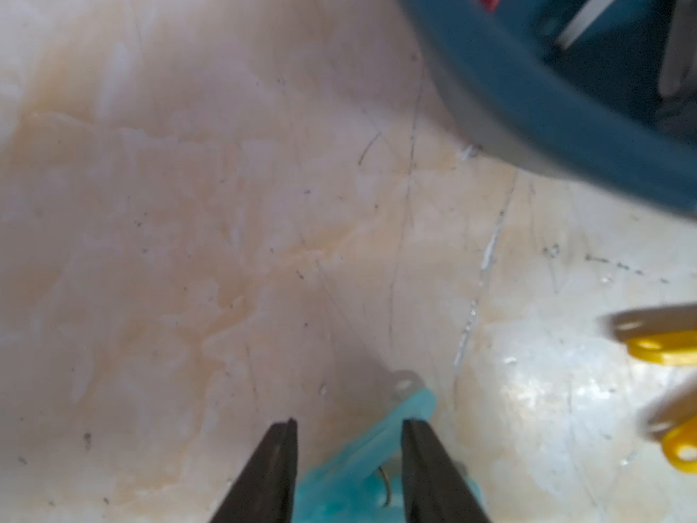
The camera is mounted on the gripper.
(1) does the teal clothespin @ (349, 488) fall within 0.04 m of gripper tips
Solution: yes
